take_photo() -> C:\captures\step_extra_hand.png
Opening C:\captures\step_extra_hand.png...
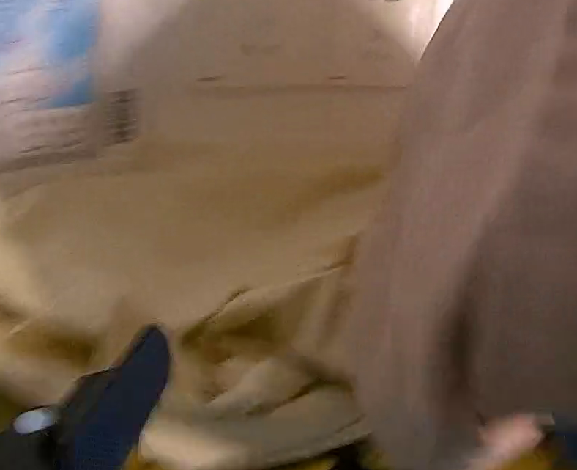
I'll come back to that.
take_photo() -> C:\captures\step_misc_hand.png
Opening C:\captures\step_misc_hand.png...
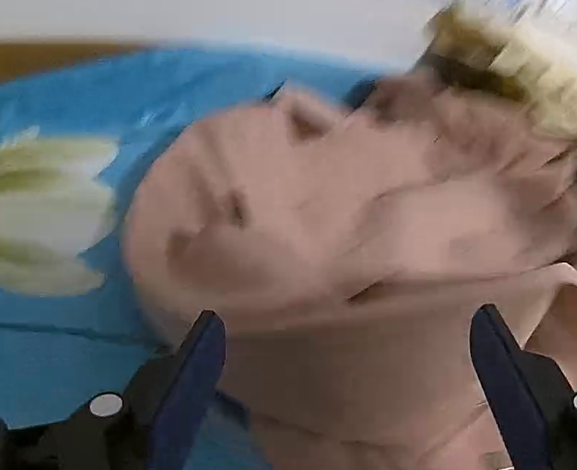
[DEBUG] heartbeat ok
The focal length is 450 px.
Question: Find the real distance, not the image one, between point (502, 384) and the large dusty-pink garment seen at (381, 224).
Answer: Approximately 24.0 cm.

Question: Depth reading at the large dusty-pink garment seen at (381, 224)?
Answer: Approximately 32.2 cm.

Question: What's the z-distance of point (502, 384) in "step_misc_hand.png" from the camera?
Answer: Approximately 8.6 cm.

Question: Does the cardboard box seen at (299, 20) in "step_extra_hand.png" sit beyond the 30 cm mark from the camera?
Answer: No.

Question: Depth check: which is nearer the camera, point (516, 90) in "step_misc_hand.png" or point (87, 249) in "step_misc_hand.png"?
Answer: Point (87, 249) in "step_misc_hand.png".

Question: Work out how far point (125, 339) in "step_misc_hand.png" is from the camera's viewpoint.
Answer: Approximately 23.6 cm.

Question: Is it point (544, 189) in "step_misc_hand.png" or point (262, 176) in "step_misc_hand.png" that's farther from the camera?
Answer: Point (544, 189) in "step_misc_hand.png".

